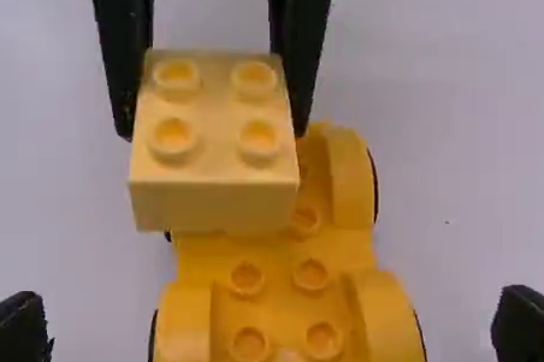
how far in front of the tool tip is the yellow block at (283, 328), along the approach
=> 0.5 centimetres
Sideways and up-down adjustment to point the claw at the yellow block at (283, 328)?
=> Right: 0.2 centimetres; down: 1.0 centimetres
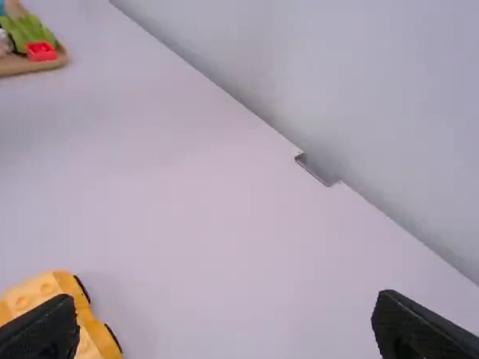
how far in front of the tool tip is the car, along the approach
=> 6.1 centimetres
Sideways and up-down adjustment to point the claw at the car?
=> Left: 8.1 centimetres; down: 10.7 centimetres
